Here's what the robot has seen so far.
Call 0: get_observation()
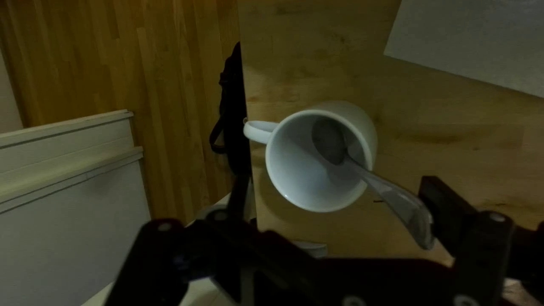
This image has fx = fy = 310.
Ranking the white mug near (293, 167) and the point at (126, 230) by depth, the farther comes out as the point at (126, 230).
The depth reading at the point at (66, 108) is one hundred eighty-one centimetres.
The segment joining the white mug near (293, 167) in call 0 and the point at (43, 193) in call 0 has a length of one hundred thirty-three centimetres.
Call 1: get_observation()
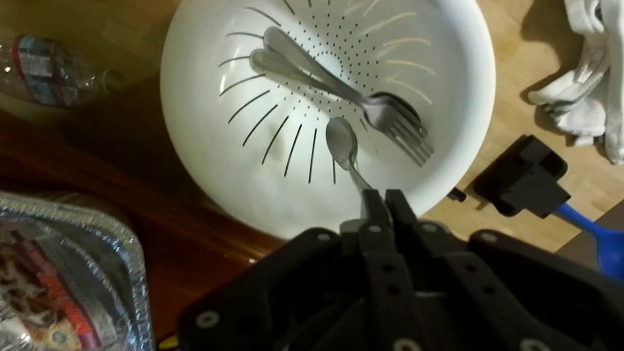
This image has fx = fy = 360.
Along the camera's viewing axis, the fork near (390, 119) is thirty-six centimetres out.
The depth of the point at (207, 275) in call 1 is thirty-seven centimetres.
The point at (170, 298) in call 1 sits thirty-nine centimetres from the camera.
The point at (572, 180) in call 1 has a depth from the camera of forty-eight centimetres.
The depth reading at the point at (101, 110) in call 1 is forty-six centimetres.
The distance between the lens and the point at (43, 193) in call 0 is one hundred twenty-two centimetres.
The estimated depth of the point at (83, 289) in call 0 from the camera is one hundred forty-two centimetres.
